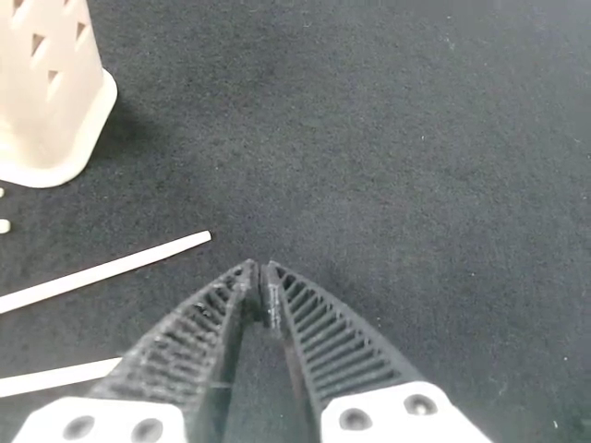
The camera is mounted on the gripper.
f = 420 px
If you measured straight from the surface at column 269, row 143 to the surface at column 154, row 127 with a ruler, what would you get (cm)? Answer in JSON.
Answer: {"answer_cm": 5.7}
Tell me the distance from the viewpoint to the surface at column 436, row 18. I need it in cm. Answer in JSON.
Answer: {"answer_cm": 27.9}
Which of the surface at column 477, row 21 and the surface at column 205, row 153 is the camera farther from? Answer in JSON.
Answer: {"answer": "surface at column 477, row 21"}
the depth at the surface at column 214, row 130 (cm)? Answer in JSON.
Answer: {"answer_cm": 21.2}
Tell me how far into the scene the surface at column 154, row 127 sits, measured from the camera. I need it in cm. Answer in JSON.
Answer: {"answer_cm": 20.7}
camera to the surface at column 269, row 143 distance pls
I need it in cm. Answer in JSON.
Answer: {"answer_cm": 21.4}
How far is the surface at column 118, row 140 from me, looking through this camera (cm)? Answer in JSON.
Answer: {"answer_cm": 20.1}
